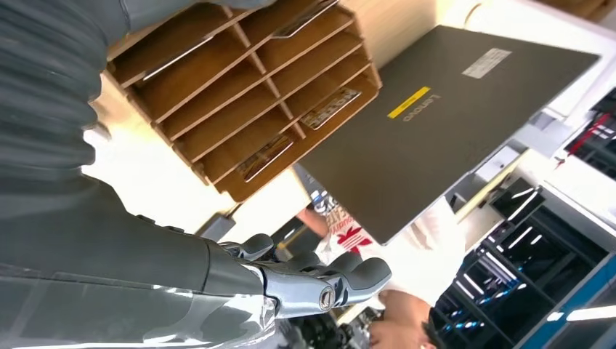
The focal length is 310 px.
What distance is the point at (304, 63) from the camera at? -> 29.1 cm
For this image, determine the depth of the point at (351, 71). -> 30.5 cm
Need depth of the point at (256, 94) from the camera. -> 28.4 cm
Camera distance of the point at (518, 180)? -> 260.4 cm
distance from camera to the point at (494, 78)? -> 40.0 cm
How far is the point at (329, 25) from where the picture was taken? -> 27.8 cm
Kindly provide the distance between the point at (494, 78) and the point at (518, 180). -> 268.7 cm
